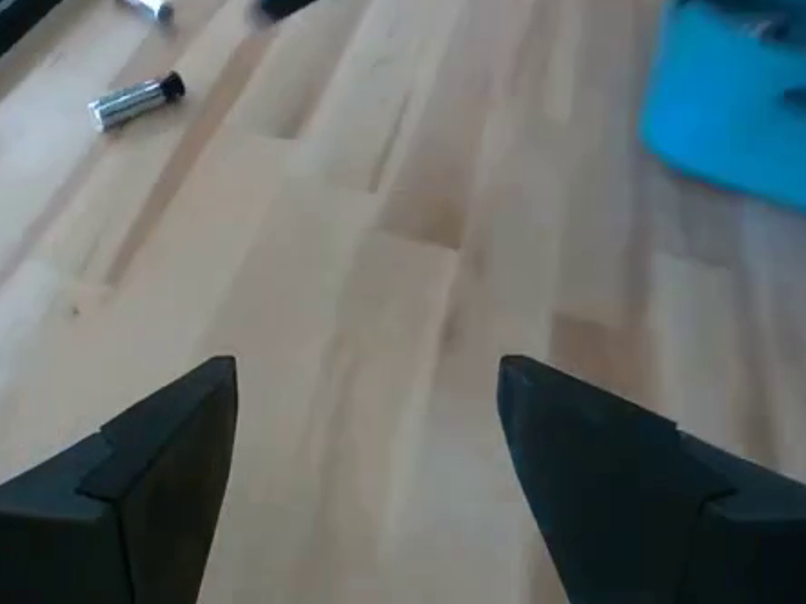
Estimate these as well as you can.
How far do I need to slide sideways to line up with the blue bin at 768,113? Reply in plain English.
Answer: From here, 18.2 centimeters to the right.
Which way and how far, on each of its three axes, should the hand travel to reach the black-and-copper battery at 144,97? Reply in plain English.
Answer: The black-and-copper battery at 144,97 is 10.5 centimeters to the left, 4.2 centimeters up and 22.5 centimeters forward.
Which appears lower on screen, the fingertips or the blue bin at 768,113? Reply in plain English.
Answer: In the photo, the fingertips appear lower than the blue bin at 768,113.
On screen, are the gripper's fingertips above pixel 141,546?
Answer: Yes.
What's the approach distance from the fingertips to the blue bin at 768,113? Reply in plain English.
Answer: It's 16.5 centimeters.
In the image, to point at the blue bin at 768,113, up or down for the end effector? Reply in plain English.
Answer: Up.
